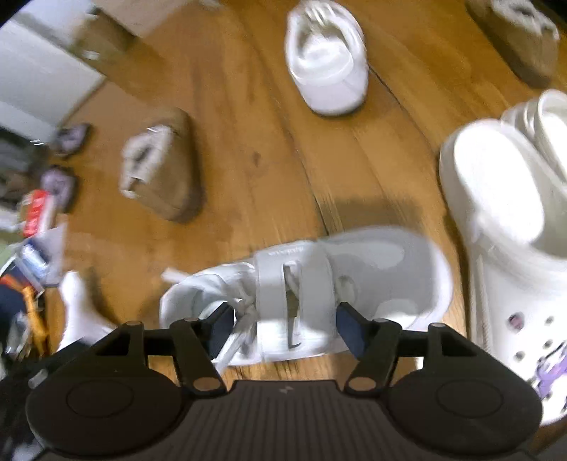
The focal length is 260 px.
In this image, the depth of the spot at (258, 18) is roughly 45.9 cm.
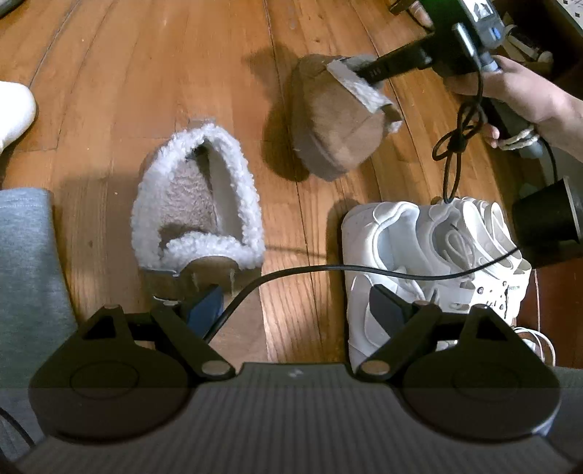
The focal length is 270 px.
In this image, the depth of the floor at (146, 73) is roughly 25.0 cm.
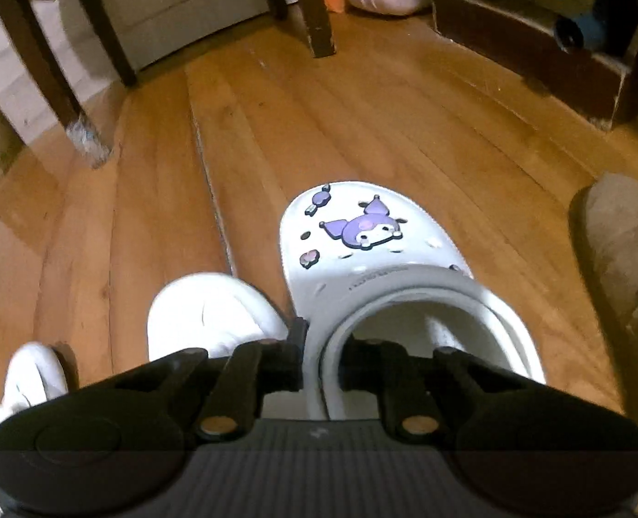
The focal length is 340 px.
In this image, the depth of the wooden floor at (406, 123) is roughly 34.2 cm.
